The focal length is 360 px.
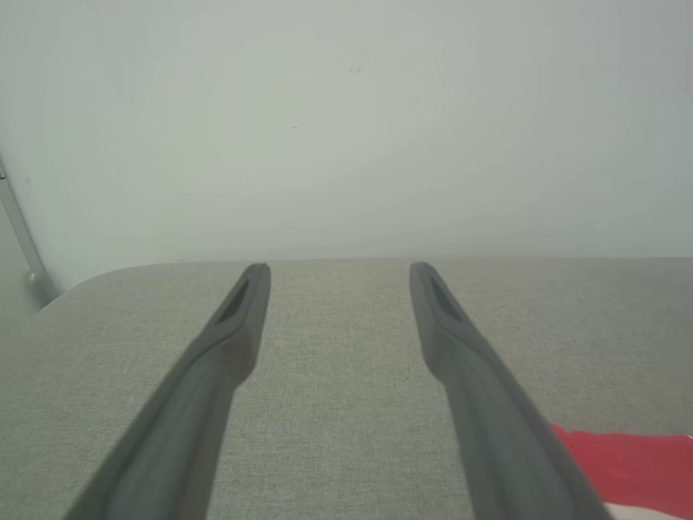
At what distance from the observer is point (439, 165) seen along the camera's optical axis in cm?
64.1

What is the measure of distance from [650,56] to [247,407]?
80.4cm

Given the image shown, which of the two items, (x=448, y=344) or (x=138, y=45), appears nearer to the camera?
(x=448, y=344)

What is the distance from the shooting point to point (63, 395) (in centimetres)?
28.8

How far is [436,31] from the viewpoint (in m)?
0.546

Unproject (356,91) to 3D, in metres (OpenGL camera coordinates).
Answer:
(0.016, 0.285, -0.587)

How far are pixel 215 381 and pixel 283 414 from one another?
0.706 ft

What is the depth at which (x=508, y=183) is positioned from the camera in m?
0.657

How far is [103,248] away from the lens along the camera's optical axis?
73.7cm

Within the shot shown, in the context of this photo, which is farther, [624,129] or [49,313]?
[624,129]

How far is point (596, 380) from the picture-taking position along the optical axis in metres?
0.284

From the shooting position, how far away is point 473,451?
0.064 m

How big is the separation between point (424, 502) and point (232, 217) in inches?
23.58

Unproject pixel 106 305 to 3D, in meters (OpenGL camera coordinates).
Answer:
(-0.279, -0.053, -0.413)

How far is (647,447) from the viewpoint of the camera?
227 mm

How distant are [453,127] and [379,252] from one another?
0.271 metres

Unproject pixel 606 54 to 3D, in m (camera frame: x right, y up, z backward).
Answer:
(0.438, 0.346, -0.560)

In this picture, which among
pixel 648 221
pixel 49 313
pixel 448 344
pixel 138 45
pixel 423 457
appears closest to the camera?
pixel 448 344

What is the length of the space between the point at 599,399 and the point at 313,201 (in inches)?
20.82

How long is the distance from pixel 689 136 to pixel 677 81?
111 millimetres

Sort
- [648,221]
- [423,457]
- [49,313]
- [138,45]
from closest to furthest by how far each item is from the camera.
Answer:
[423,457]
[49,313]
[138,45]
[648,221]

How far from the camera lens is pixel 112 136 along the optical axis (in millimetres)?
623
